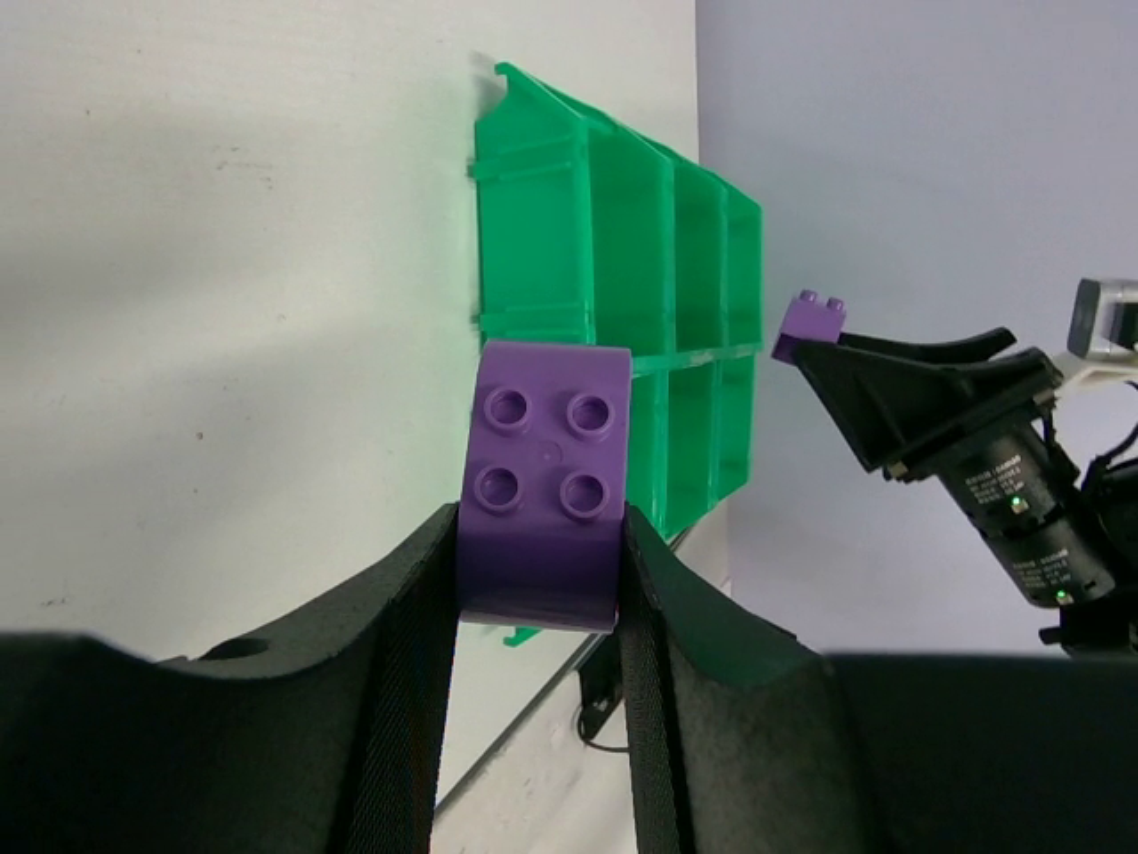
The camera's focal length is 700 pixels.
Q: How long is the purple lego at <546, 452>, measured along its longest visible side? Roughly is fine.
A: Approx. 5 cm
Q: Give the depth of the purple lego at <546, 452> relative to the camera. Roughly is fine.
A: Approx. 13 cm
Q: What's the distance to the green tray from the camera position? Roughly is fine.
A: Approx. 48 cm
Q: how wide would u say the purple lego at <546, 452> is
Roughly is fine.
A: Approx. 3 cm
